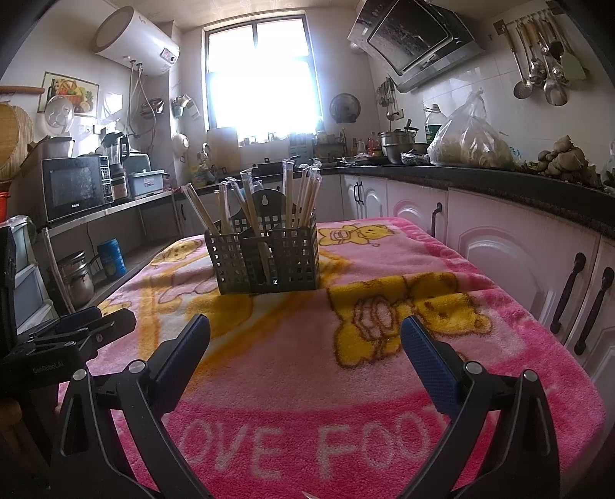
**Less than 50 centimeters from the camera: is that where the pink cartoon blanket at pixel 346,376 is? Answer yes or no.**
Yes

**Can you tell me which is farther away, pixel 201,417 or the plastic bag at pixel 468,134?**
The plastic bag at pixel 468,134

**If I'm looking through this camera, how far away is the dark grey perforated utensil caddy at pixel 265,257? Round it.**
36 centimeters

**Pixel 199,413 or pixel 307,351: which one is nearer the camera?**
Pixel 199,413

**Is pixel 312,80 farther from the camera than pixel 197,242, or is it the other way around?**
Pixel 312,80

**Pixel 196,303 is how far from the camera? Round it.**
36 centimeters

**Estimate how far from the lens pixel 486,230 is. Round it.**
35 centimeters

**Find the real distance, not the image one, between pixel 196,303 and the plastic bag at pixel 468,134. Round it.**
71 centimeters

